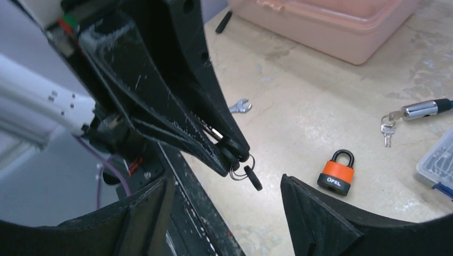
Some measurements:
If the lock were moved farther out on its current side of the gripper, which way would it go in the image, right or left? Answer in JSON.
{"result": "right"}

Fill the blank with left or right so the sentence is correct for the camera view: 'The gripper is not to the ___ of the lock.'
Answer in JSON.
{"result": "right"}

